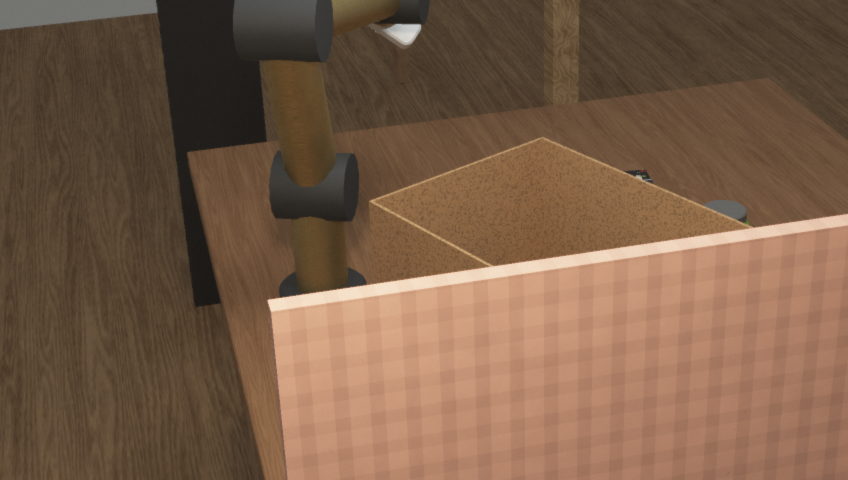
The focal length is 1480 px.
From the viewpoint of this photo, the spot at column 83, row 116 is 525 cm away.
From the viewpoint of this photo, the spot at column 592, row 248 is 204 cm away.
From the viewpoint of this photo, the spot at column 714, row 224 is 183 cm away.
